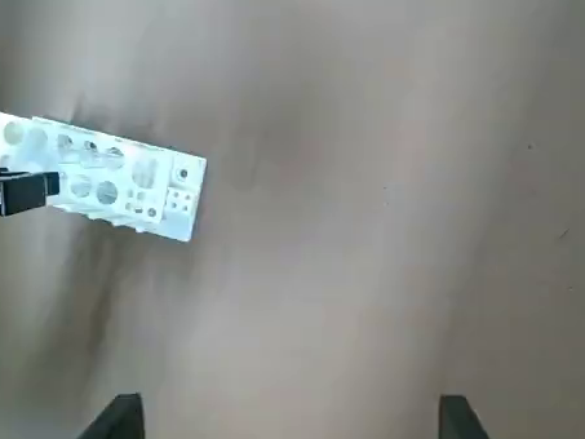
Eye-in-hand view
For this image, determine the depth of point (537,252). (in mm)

515

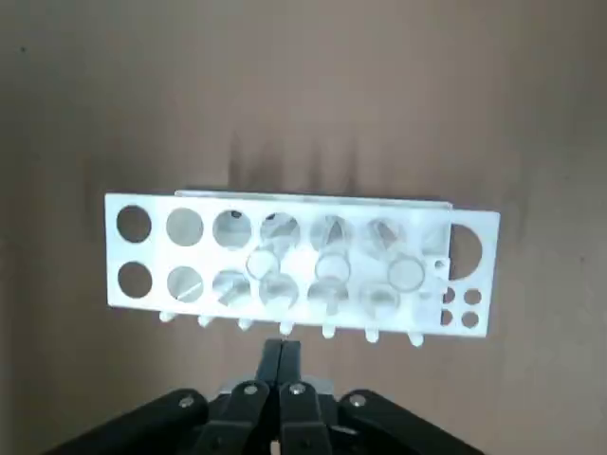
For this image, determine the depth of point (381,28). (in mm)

273

